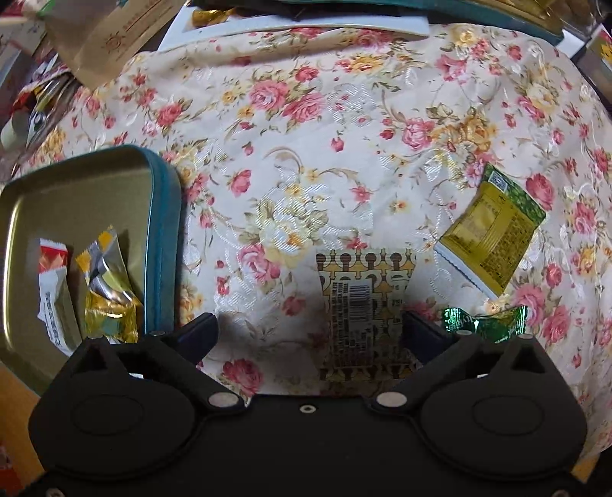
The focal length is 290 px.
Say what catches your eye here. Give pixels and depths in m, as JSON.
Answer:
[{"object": "green-gold sachet", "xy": [490, 229], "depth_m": 0.137}, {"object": "tin", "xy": [77, 184], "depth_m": 0.189}, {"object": "patterned yellow snack packet", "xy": [363, 306], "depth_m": 0.152}]

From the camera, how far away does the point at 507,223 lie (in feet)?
0.441

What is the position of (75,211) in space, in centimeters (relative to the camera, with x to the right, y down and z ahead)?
(-20.5, -3.3, 18.7)

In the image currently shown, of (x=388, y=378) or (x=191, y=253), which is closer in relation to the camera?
(x=388, y=378)

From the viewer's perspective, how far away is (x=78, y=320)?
0.176 meters

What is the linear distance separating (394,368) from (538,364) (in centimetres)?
9.3

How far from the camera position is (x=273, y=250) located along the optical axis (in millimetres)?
163

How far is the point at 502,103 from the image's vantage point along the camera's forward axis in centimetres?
15.0

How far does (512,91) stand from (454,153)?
8.5 centimetres

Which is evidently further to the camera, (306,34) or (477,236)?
(306,34)

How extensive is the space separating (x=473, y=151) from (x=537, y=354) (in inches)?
5.29

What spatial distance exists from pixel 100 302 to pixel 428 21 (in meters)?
0.310

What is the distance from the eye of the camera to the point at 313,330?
154 millimetres

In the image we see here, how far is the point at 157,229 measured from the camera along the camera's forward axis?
14.3cm

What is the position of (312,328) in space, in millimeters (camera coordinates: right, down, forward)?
(2, 44, 154)

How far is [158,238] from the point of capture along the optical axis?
0.473ft

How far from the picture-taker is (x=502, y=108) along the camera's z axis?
0.150 meters
